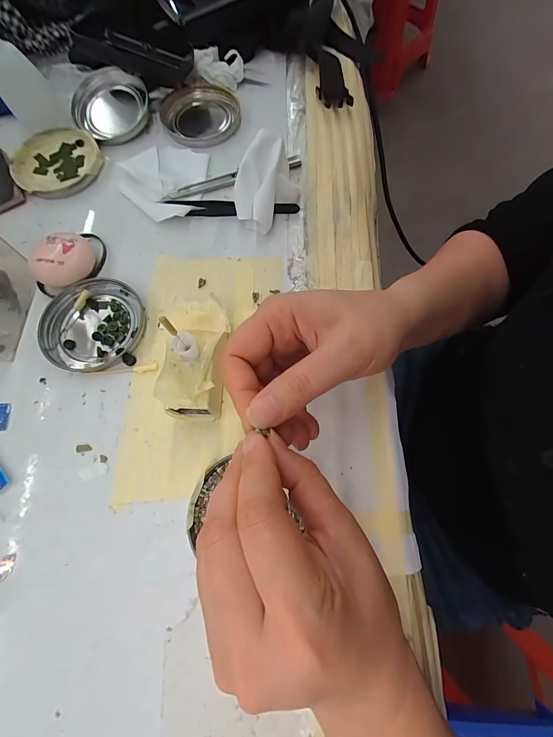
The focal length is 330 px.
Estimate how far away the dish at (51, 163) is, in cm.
31.5
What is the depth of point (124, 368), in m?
0.249
